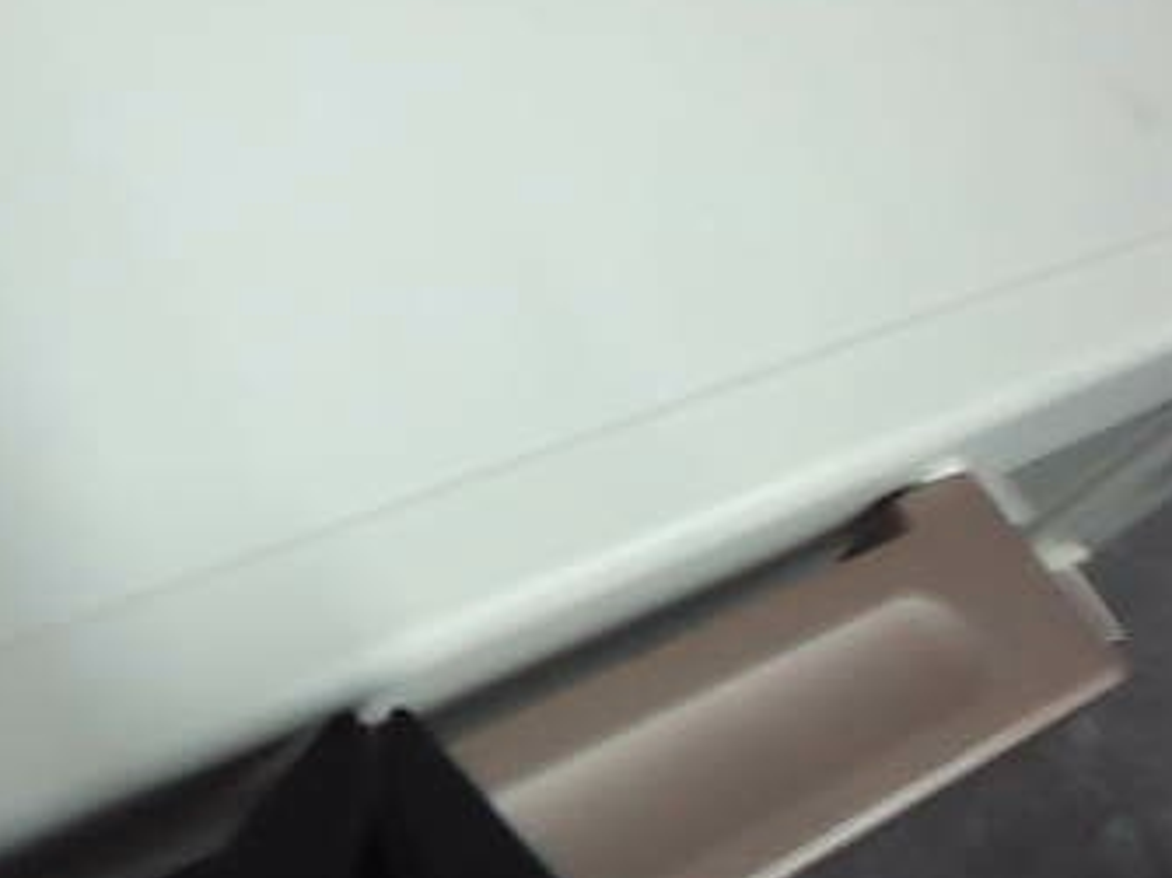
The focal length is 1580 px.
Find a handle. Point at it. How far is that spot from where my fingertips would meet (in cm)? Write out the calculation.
Where the fingertips would meet: at (389, 755), depth: about 12.3 cm
Handle: at (809, 701), depth: about 14.9 cm
Forward = object depth - fingertip depth = 14.9 - 12.3 = 2.6 cm
Right of the fingertips: about 3.9 cm
Down from the fingertips: about 0.1 cm
Distance = sqrt(forward^2 + right^2 + down^2) = sqrt(2.6^2 + 3.9^2 + 0.1^2) = 4.7 cm
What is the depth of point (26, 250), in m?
0.138
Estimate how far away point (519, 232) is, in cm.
15.3
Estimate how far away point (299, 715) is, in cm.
12.4
